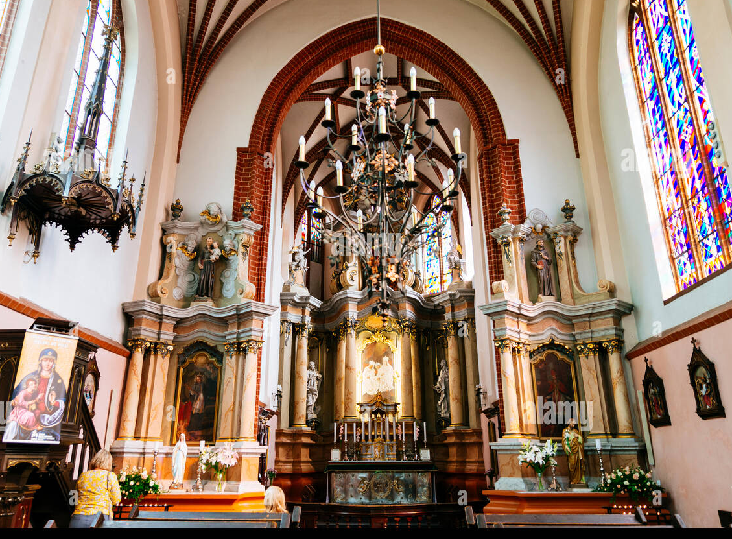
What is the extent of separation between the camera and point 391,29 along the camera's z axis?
44.3 feet

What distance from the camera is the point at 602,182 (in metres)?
11.2

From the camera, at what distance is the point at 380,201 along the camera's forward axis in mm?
7111

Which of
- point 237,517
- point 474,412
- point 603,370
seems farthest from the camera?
point 474,412

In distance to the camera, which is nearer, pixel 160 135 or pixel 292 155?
pixel 160 135

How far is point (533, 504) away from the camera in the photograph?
353 inches

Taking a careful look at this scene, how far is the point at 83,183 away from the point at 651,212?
28.8 ft

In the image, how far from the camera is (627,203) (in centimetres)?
1042

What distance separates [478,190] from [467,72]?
3.99m

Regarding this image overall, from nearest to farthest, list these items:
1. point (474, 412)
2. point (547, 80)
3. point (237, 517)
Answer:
point (237, 517), point (547, 80), point (474, 412)

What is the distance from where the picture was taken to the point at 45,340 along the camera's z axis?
19.7 feet

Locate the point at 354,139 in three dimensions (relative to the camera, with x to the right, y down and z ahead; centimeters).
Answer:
(-14, -167, 719)

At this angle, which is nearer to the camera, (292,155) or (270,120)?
(270,120)

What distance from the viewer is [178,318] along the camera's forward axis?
1075 centimetres

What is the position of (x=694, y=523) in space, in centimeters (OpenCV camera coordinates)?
(458, 355, 775)

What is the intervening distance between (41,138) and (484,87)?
906 cm

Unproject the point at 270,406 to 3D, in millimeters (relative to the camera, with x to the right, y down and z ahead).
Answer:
(-2475, 3534, 14387)

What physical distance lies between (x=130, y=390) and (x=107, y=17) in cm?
668

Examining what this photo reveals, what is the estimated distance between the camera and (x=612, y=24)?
10.5m

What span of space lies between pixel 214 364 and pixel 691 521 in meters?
8.21

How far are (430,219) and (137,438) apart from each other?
9.36m

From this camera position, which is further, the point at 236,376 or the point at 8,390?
the point at 236,376

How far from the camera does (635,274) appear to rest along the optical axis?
10.2 m
